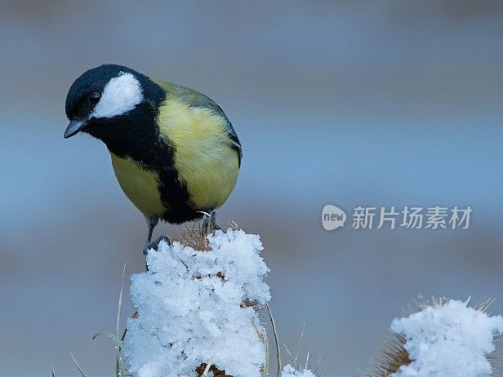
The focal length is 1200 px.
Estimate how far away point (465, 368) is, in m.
0.291
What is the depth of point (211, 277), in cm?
33.4
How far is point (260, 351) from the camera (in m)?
0.338
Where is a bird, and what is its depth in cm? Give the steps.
Pixel: (158, 144)
Opposite edges: (83, 73), (224, 202)
Size in the image = sqrt((224 - 83)^2 + (202 - 73)^2) = 191 px
True size: about 6.9 cm
Depth = focal length * true size / size in the image = 1200 * 6.9 / 191 = 43.4 cm
